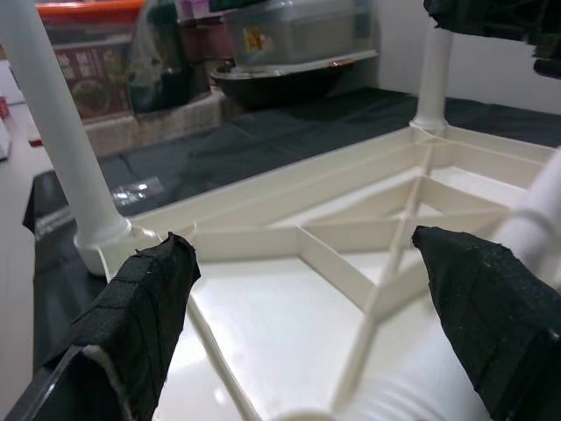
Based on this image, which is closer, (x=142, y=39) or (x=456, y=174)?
(x=456, y=174)

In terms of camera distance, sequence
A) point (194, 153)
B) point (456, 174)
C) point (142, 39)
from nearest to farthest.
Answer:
point (456, 174), point (194, 153), point (142, 39)

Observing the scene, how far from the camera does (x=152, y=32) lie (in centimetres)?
93.6

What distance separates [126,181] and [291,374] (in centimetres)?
43.1

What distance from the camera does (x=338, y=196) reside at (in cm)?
42.4

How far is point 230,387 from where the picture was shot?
22.1cm

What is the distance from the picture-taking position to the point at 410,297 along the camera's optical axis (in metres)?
0.278

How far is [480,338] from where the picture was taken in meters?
0.075

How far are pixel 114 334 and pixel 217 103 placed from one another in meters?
1.066

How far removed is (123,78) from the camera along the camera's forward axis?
93.2cm

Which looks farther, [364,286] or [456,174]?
[456,174]

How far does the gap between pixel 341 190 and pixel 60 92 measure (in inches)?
11.71

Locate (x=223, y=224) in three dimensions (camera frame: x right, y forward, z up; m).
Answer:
(-0.064, 0.369, -0.013)

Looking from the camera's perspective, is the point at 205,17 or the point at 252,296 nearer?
the point at 252,296

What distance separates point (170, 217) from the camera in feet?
1.239

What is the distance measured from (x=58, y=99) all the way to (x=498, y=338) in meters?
0.331

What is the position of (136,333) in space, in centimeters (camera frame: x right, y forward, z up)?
(-2.8, 6.7, -2.3)

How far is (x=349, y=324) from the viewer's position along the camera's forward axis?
26.1 cm

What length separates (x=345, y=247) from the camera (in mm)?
331

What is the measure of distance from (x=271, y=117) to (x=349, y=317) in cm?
59.6

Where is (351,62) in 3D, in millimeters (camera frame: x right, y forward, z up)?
(151, 821, 342)

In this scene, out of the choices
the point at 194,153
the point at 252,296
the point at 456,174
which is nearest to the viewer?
the point at 252,296

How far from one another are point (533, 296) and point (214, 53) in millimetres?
1161
